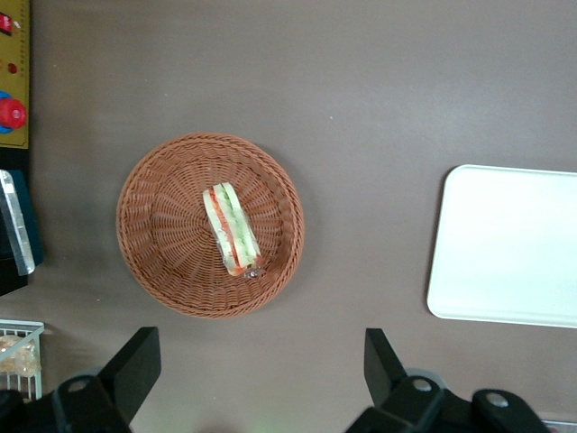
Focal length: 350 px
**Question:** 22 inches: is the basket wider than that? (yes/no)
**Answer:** no

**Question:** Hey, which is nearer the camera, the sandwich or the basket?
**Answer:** sandwich

